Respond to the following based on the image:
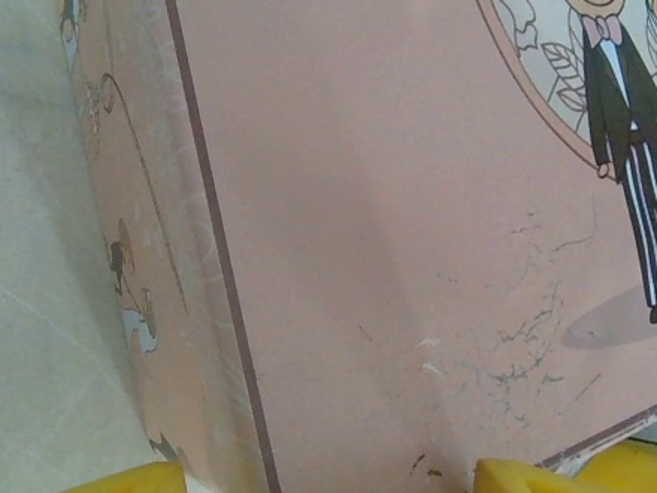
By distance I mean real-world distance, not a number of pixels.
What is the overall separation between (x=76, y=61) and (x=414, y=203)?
0.317 ft

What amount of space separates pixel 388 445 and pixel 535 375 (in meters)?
0.034

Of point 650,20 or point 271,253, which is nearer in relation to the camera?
point 271,253

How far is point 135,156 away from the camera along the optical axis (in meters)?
0.099

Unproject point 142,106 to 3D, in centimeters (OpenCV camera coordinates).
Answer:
(-2.8, -2.1, 8.9)

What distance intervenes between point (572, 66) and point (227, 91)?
7.8cm

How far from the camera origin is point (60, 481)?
0.452ft

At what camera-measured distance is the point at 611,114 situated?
126 millimetres

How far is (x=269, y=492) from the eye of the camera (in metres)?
0.074

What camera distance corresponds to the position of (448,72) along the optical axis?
103 mm

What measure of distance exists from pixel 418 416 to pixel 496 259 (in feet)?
0.103

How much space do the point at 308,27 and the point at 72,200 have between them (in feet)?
0.298

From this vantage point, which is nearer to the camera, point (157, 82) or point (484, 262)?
point (157, 82)

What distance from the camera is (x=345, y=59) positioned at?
0.300 feet

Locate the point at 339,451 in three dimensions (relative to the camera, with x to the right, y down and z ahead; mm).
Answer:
(2, 28, 79)

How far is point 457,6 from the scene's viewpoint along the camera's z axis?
0.354 ft

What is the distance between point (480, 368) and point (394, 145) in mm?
39

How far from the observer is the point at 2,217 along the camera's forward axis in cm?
14.2

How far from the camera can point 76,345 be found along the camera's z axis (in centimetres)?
14.5

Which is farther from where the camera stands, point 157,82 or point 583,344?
point 583,344

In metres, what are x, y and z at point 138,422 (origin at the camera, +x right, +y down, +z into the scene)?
(-0.049, 0.045, 0.149)

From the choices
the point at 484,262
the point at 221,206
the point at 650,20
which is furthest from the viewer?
the point at 650,20

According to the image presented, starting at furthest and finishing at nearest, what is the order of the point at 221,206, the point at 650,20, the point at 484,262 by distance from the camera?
1. the point at 650,20
2. the point at 484,262
3. the point at 221,206
